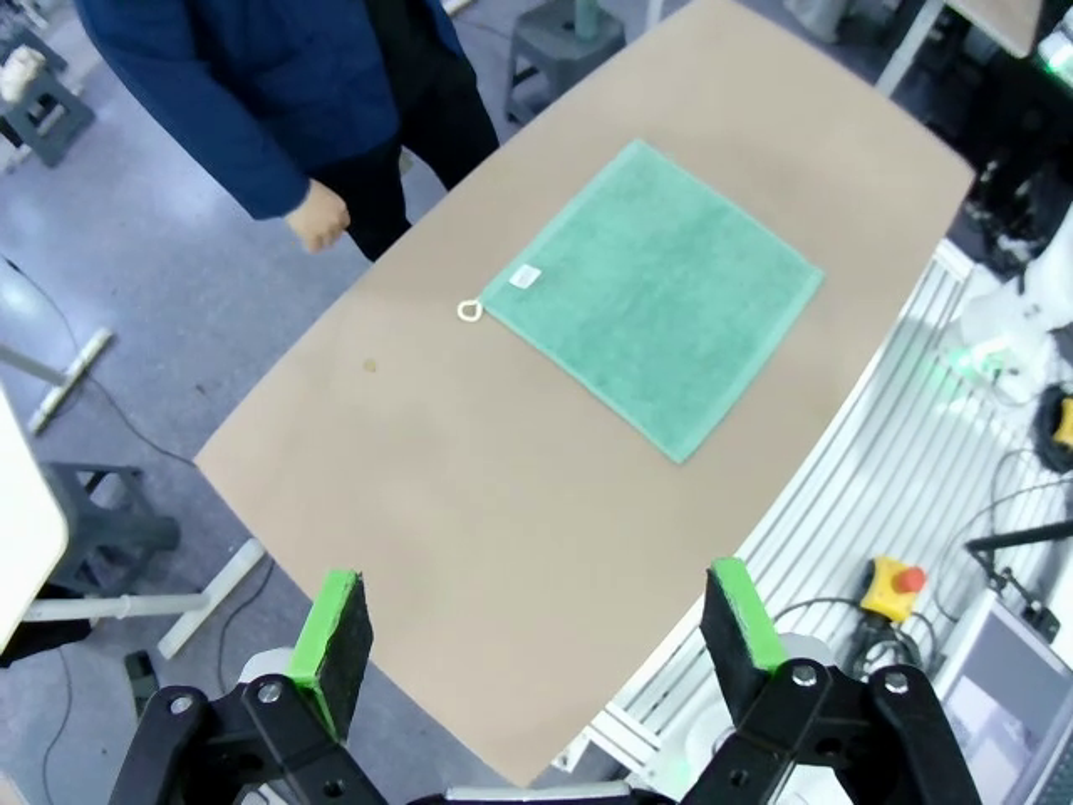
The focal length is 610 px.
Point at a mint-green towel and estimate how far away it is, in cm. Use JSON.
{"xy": [664, 297], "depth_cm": 76.7}
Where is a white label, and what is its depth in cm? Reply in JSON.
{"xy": [527, 275], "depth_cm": 78.0}
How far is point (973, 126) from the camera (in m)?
1.514
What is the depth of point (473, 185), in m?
0.821
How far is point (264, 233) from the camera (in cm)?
184.0
